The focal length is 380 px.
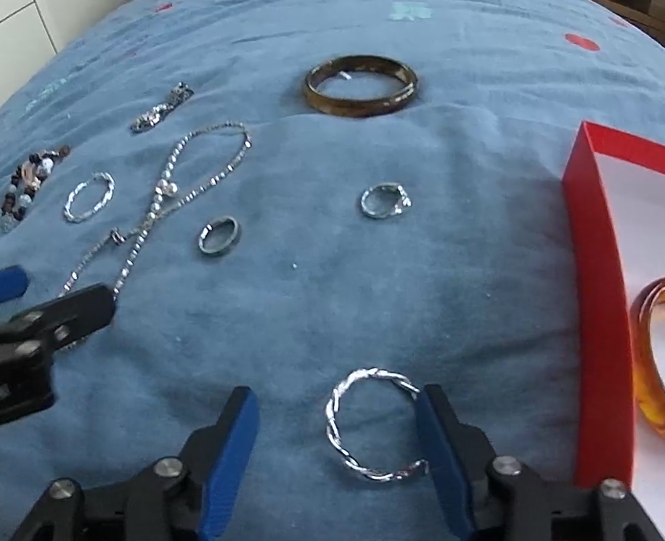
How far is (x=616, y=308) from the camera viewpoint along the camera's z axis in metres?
0.093

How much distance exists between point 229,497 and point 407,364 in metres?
0.070

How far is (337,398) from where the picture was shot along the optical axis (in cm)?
11.8

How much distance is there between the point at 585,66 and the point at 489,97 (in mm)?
157

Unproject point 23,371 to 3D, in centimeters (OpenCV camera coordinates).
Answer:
(-8.7, 2.6, 7.7)

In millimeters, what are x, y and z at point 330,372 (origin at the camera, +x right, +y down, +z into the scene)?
(-1, 34, 123)

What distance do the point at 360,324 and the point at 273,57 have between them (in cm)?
25.4

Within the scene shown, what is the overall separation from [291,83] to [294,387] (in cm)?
20.9

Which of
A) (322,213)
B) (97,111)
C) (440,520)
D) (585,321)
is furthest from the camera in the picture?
(97,111)

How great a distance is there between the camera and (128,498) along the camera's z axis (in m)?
0.061

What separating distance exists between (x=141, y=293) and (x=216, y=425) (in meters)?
0.089

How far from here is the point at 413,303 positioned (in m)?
0.132

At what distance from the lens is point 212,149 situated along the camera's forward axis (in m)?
0.207

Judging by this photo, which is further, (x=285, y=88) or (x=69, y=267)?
(x=285, y=88)

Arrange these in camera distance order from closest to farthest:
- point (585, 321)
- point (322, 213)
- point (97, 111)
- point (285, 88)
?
point (585, 321) < point (322, 213) < point (285, 88) < point (97, 111)

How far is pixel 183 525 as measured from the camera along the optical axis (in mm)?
59

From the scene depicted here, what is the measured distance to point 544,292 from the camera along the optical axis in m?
0.126

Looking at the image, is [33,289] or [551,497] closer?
[551,497]

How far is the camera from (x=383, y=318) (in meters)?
0.131

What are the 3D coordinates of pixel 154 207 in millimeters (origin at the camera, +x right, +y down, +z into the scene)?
(-96, -35, 188)

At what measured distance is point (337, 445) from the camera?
109 millimetres

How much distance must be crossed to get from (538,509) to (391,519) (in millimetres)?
52

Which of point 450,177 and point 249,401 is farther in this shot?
point 450,177
